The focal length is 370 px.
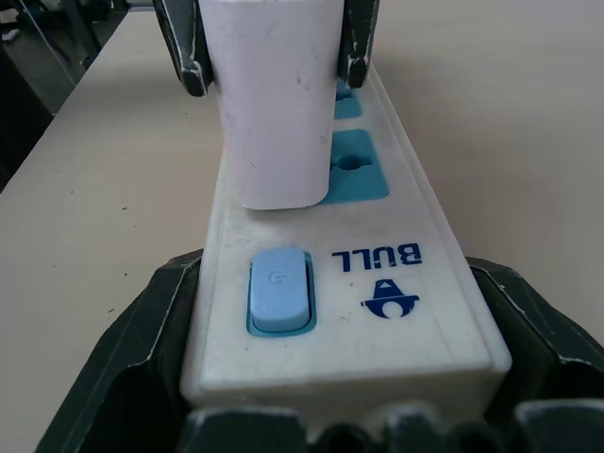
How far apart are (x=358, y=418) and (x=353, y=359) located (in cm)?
1.3

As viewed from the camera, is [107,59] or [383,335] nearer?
[383,335]

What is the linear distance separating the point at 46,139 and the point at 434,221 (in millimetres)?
223

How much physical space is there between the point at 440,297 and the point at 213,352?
0.141 feet

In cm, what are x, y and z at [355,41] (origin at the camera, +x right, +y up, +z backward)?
(1.1, 3.5, -7.0)

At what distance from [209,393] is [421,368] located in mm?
36

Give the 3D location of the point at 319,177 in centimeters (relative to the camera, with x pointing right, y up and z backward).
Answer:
(0.5, 1.1, -8.8)

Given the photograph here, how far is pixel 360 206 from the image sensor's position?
9.0 cm

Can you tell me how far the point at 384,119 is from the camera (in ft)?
0.395

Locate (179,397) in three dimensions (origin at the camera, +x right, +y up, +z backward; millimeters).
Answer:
(-20, -30, -64)

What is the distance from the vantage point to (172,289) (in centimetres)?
7.2

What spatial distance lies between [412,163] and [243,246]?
5.2 cm

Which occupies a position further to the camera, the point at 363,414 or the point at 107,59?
the point at 107,59

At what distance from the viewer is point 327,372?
0.063 metres

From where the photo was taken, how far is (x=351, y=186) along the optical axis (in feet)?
0.315

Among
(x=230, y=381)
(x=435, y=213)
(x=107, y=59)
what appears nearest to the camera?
(x=230, y=381)

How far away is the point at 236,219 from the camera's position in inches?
3.55

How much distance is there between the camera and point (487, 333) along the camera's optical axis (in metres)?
0.065

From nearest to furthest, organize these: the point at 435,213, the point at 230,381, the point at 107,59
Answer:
the point at 230,381, the point at 435,213, the point at 107,59

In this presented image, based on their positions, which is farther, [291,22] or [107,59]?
[107,59]

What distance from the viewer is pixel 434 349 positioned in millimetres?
64

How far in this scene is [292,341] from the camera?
0.219 ft
